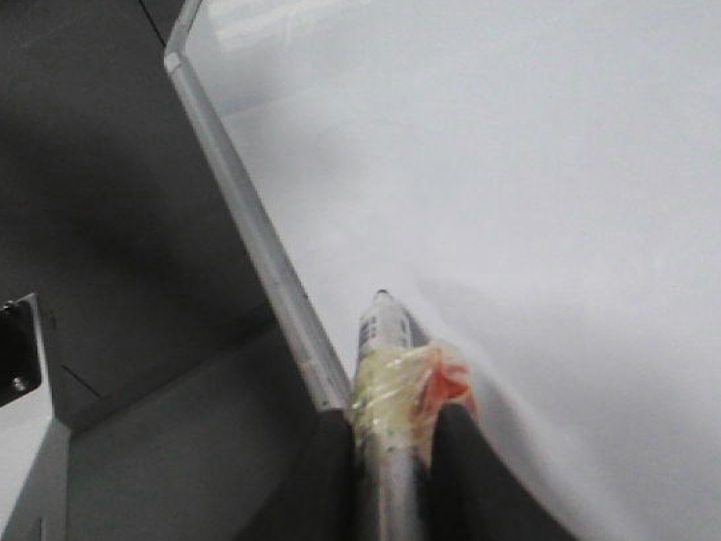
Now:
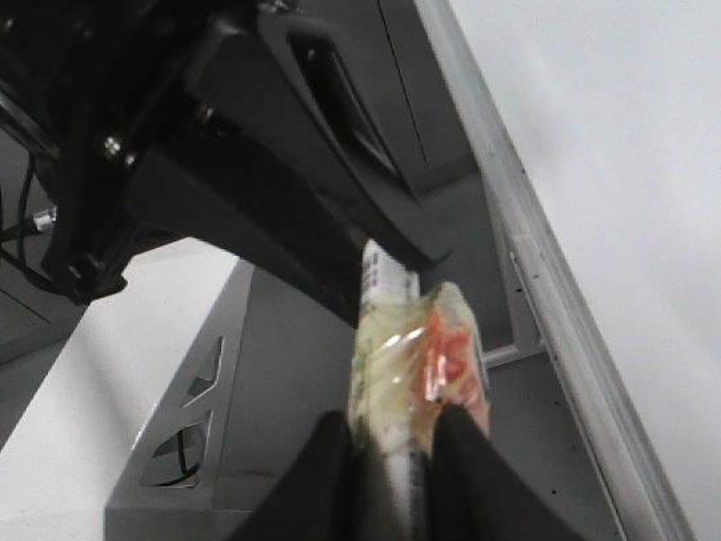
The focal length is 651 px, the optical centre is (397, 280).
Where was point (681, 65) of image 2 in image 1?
[416, 184]
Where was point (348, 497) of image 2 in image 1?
on the gripper
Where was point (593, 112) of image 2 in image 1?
[355, 233]
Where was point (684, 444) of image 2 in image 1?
out of view
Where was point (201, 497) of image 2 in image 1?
out of view
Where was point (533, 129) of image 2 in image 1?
[310, 255]
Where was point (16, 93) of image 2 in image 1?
moved
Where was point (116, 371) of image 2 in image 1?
out of view
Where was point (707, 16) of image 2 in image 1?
[428, 138]
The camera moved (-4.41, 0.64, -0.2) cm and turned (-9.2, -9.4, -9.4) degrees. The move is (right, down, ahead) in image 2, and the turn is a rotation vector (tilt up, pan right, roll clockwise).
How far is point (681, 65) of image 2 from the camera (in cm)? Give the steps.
In image 1: (416, 184)
Lens distortion: small
With the camera's turn undone = (416, 184) rotated by (9.2, 9.4, 9.4) degrees = (552, 84)
Disparity in x = 552 - 681 = -129 px
Pixels from centre = 552 - 397 = 155 px
Depth = (focal length * move right - pixels from centre * move ahead) / disparity = (651 * (-4.41) - 155 * (-0.2)) / (-129) = (-2870.91 - (-31)) / (-129) = -2839.91 / (-129) = 22.0 cm
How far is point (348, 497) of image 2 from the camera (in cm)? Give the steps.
In image 1: it moves with the camera, so can't triangulate
Depth: about 9.6 cm
